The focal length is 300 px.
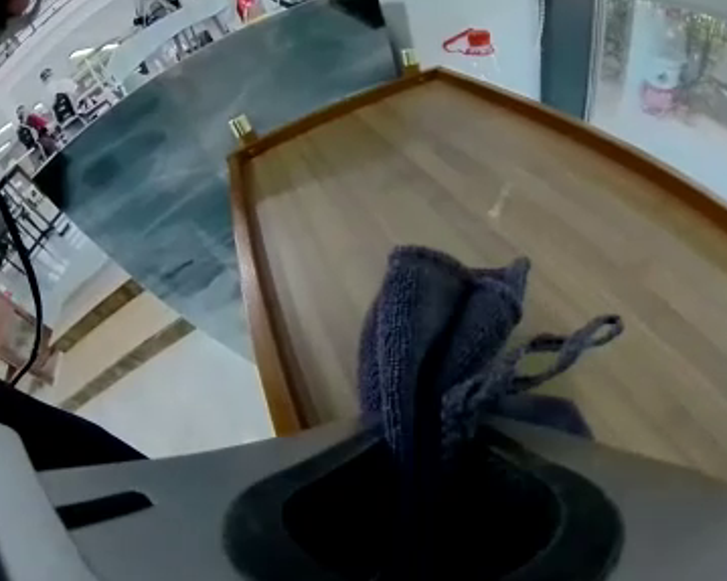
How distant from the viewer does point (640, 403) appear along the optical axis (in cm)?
9.8

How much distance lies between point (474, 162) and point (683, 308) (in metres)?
0.185

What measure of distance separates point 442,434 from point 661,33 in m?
0.926

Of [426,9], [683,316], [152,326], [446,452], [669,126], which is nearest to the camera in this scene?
[446,452]

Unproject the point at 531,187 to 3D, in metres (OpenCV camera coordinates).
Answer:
(0.120, -0.076, 0.191)

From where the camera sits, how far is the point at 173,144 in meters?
0.354

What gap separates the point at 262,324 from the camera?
17.1cm

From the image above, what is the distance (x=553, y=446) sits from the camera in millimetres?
68

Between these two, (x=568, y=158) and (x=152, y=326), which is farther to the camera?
(x=152, y=326)

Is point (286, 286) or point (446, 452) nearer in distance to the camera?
point (446, 452)

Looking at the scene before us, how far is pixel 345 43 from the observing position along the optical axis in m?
0.325

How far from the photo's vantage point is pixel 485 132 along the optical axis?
24.6 cm

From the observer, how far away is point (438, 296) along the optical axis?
0.092 meters

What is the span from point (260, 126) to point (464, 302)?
1.296 feet

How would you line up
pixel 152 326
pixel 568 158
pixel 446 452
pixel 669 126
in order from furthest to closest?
pixel 152 326 → pixel 669 126 → pixel 568 158 → pixel 446 452

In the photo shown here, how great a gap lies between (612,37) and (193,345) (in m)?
1.713

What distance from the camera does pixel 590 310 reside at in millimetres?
131

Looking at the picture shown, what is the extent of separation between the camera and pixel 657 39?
0.353 m

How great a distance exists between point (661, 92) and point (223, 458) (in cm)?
96.6

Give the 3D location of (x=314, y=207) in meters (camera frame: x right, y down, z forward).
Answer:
(-0.041, -0.068, 0.250)

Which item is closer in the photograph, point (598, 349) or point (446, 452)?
point (446, 452)

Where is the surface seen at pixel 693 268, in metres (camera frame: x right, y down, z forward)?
(0.192, -0.010, 0.114)

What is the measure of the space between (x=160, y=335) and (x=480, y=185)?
1.468m
